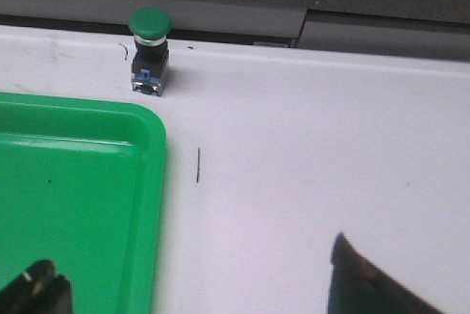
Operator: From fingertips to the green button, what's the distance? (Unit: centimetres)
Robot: 33.8
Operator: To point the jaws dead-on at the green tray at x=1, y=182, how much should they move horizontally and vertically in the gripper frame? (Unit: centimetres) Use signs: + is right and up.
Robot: [-15.8, -8.3]
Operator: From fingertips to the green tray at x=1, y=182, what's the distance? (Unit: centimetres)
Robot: 31.7
